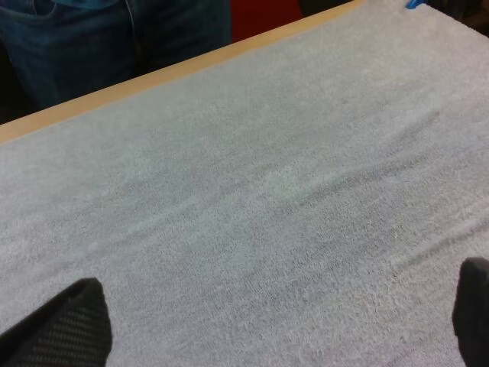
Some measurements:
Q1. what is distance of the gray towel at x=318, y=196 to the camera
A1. 555 millimeters

